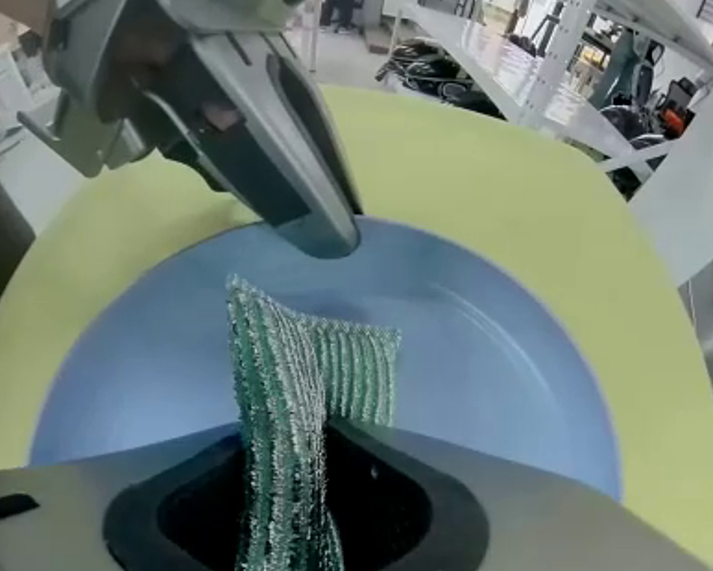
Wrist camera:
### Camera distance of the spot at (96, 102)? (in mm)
60

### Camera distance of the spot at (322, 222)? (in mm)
119

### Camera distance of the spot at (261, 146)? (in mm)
91

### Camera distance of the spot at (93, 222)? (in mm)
152

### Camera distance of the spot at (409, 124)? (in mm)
291

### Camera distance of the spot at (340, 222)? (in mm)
124

